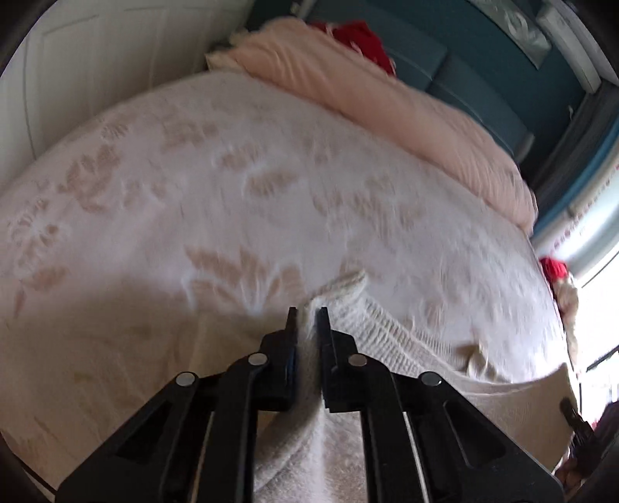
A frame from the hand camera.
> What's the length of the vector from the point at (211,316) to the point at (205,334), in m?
0.017 meters.
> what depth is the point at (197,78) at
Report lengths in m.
0.426 meters.
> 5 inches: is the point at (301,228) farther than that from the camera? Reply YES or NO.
YES.
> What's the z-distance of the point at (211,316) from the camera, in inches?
6.5 inches.
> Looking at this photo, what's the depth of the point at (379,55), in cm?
74.0 centimeters.
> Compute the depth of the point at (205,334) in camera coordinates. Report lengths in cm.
15.3 centimeters.
